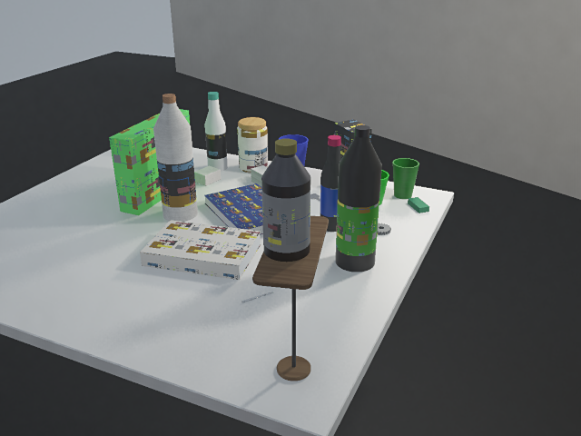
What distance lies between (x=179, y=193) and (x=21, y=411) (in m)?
1.119

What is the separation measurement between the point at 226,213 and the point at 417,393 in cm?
106.6

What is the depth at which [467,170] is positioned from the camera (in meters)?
3.898

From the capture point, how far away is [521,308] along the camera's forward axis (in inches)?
100.27

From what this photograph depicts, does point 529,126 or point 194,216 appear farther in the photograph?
point 529,126

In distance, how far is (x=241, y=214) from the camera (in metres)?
1.480

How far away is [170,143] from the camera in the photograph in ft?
4.610

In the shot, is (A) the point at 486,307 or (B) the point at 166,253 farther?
(A) the point at 486,307

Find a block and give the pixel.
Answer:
[207, 175]

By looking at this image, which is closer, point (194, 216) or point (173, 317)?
point (173, 317)

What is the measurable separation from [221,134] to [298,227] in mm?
960

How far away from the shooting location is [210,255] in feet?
4.210

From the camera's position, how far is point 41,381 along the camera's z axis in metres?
2.163

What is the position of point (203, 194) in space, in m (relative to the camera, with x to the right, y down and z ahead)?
(-0.239, -0.064, 1.643)

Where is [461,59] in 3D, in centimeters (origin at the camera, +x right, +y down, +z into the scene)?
(108.6, -100.5, 378.8)

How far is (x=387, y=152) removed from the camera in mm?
4196

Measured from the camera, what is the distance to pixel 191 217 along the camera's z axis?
59.44 inches

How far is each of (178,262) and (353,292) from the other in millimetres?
380
